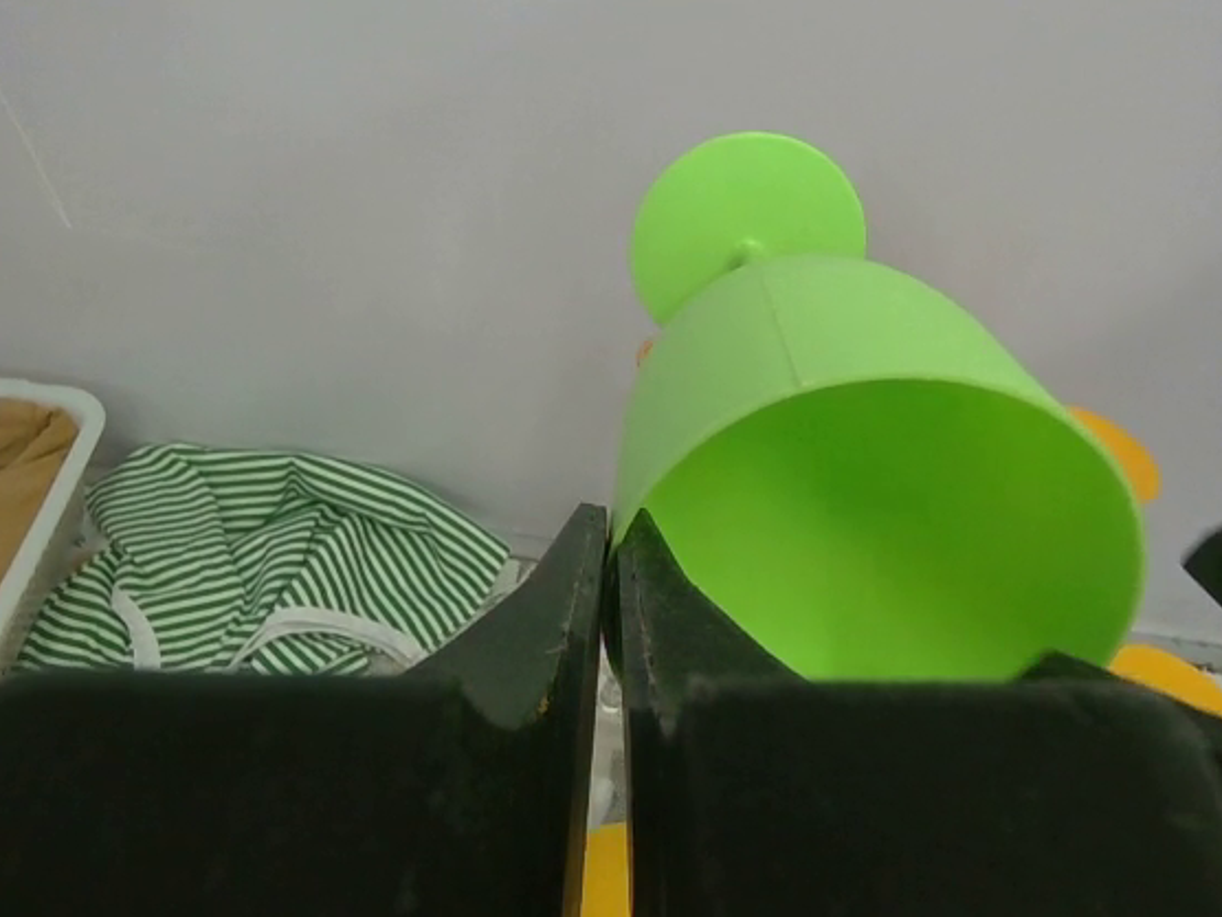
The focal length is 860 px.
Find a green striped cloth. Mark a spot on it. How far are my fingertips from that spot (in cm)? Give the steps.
Where the fingertips would meet: pixel (601, 530), depth ≈ 14.9 cm
Green striped cloth: pixel (278, 564), depth ≈ 62.3 cm
Forward = object depth - fingertip depth = 62.3 - 14.9 = 47.4 cm
Right of the fingertips ≈ -24.9 cm
Down from the fingertips ≈ 8.5 cm
Distance = √(forward² + right² + down²) = √(47.4² + (-24.9)² + 8.5²) = 54.2 cm
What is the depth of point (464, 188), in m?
0.49
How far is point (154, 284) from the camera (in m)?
0.56
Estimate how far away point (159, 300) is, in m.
0.57
